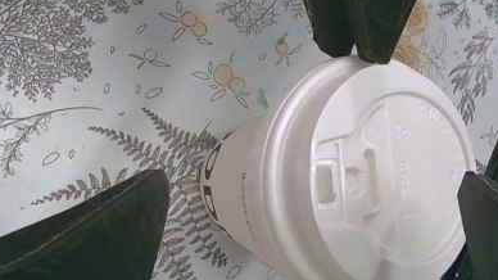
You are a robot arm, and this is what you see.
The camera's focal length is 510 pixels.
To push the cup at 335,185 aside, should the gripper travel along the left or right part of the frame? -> Right
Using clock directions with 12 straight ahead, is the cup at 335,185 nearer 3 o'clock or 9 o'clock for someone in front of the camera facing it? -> 9 o'clock
